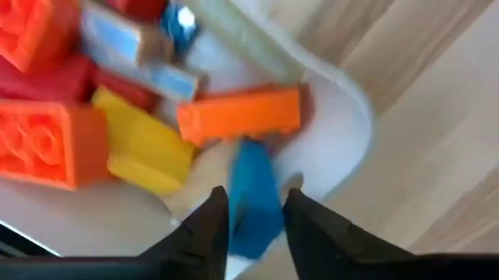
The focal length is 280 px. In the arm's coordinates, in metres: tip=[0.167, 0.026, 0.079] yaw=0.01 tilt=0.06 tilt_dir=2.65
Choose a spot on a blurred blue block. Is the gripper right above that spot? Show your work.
Blurred blue block: at (255, 197)
Going straight down, the gripper lands at: (255, 203)
Gap right in the image ≈ 0.000 m
Gap up in the image ≈ 0.005 m
Image right, in the arm's axes = (cos(yaw), sin(yaw)) = (cos(0.01), sin(0.01)) = (1.000, 0.010)
Image up, in the arm's axes = (-sin(yaw), cos(yaw)) = (-0.010, 1.000)
Move = gap right × image right + gap up × image up = 0.000 × (1.000, 0.010) + 0.005 × (-0.010, 1.000) = (0.000, 0.005) m
Goal = tip + move = (0.167, 0.026) + (0.000, 0.005) = (0.167, 0.031) m
Length of the move = √(0.000² + 0.005²) = 0.005 m
Lined up (within 0.02 m)? 0.005 < 0.02, so yes
